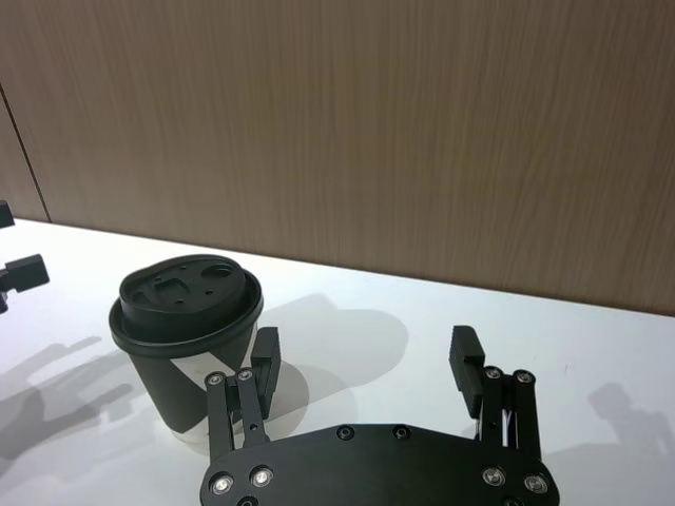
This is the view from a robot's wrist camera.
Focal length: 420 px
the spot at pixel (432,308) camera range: 39.7 centimetres
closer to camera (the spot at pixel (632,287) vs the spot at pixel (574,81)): the spot at pixel (574,81)
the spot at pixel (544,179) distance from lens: 35.8 centimetres
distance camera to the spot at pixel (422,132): 37.5 centimetres
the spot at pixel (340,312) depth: 39.7 centimetres
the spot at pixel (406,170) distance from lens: 39.7 centimetres
